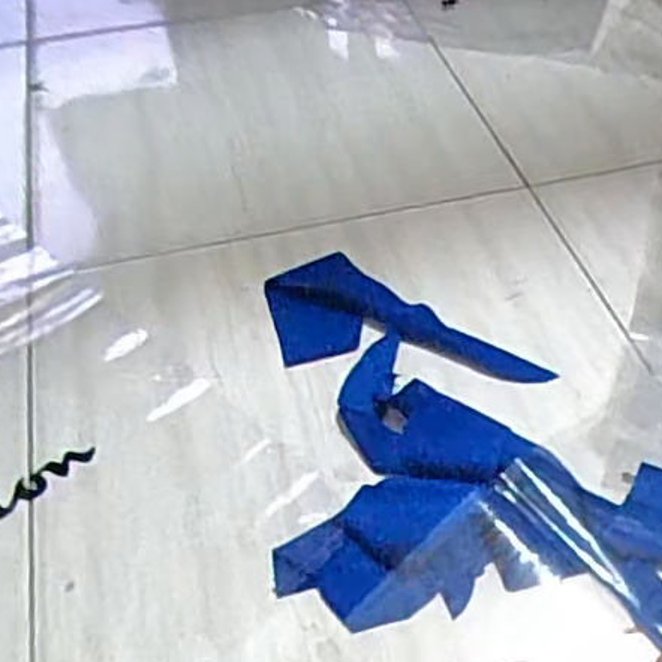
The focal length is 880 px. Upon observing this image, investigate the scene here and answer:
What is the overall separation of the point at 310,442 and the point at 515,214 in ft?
0.880

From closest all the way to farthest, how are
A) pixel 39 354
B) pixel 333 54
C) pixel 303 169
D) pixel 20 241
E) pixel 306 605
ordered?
pixel 306 605 → pixel 39 354 → pixel 20 241 → pixel 303 169 → pixel 333 54

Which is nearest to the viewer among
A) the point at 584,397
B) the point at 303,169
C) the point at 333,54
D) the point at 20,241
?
the point at 584,397

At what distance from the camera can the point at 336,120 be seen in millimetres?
824

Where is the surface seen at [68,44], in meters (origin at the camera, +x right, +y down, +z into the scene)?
(-0.250, -0.275, 0.929)

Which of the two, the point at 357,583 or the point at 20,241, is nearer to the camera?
the point at 357,583

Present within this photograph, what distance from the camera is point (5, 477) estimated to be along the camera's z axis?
540mm

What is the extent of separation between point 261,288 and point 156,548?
0.214m

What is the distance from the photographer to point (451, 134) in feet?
2.692

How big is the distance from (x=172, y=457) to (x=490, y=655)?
227 mm

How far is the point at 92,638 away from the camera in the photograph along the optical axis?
18.15 inches

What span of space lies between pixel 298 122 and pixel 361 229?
0.174 metres

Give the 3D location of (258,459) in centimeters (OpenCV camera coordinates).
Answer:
(-4.3, 7.8, 53.8)

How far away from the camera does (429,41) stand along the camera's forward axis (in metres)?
0.909

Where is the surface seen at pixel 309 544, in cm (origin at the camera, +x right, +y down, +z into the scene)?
(-1.2, 11.8, 48.4)

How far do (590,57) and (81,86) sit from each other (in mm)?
477

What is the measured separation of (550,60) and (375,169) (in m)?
0.213

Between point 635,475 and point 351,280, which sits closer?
point 635,475

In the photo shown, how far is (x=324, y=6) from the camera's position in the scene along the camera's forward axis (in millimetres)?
951

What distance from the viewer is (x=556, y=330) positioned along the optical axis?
59.1 centimetres

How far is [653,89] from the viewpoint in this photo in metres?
0.791

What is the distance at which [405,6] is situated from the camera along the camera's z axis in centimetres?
95.5

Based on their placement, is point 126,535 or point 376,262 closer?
point 126,535
